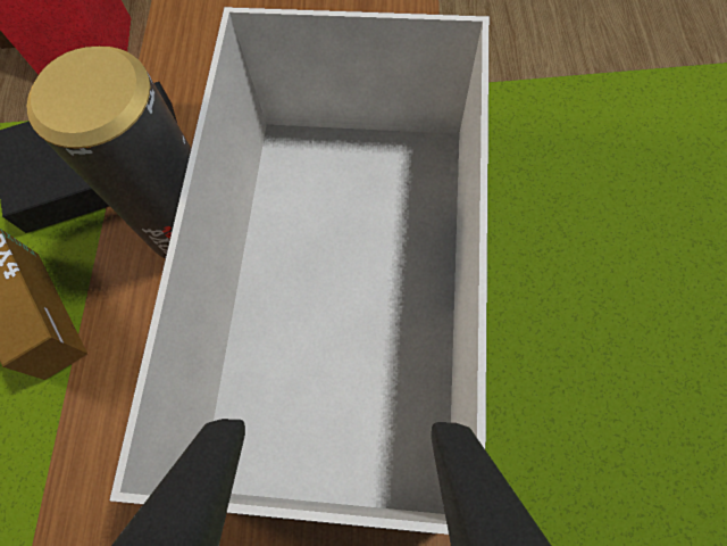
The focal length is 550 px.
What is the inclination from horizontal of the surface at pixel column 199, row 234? 90 deg
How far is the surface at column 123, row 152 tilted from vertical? 0 deg
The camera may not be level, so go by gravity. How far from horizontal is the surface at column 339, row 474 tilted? 0 deg
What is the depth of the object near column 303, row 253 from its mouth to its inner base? 9.7 cm
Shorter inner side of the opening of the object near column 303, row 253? 13.2 cm
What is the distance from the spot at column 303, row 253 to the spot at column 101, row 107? 14.7 cm
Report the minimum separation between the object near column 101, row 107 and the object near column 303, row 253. 1.0 cm
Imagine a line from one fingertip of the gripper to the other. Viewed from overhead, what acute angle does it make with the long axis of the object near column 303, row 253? 86 deg
